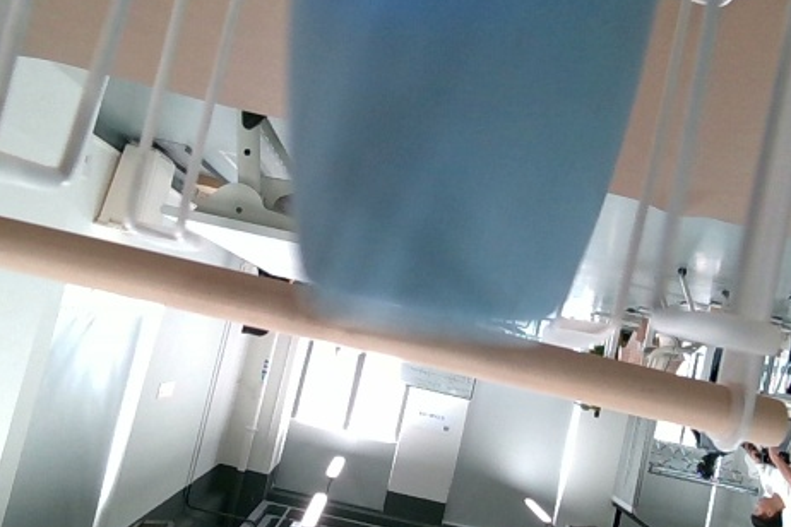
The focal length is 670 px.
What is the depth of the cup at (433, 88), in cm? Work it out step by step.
True size ≈ 7.0 cm
Edges: (289, 79), (633, 102)
Size in the image = √((633 − 289)² + (102 − 79)²) = 345 px
Distance from the camera = focal length × true size ÷ size in the image = 670 × 7.0 ÷ 345 = 13.6 cm
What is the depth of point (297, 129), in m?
0.134
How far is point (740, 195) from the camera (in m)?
0.523
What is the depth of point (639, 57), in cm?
13.5
